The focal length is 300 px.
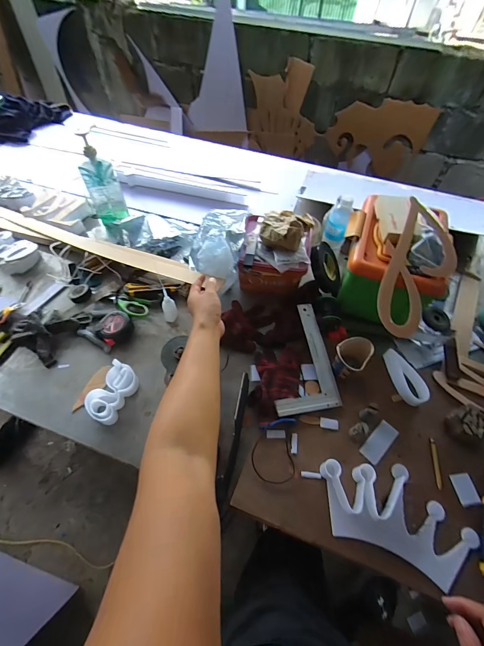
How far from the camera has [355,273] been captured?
2.189 feet

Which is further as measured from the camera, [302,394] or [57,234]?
[57,234]

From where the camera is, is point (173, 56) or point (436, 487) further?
point (173, 56)

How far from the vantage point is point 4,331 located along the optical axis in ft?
2.373

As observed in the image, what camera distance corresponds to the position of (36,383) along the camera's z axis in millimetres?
694

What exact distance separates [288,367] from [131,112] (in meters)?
2.082

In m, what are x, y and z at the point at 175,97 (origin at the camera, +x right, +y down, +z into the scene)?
(-0.388, -1.310, 1.741)

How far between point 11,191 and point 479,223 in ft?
4.905

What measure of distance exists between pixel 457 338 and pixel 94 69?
93.89 inches

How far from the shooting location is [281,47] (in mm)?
1431

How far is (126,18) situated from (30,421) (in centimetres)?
199.7

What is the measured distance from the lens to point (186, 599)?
19.3cm

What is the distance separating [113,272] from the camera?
834mm

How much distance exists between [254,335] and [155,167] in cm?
82.4

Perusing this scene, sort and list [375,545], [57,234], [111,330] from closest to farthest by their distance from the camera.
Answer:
[375,545] → [111,330] → [57,234]

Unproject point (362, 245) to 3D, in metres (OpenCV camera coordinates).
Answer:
(0.276, -0.176, 0.685)

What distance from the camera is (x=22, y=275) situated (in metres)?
0.861

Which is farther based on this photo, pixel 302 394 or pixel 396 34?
pixel 396 34

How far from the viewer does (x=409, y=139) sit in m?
1.535

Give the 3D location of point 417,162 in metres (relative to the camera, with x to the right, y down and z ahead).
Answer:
(0.946, -0.863, 1.612)

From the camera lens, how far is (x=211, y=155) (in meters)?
1.276

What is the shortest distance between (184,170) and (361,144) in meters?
1.049

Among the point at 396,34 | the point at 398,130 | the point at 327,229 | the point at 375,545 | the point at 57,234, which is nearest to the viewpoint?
the point at 375,545
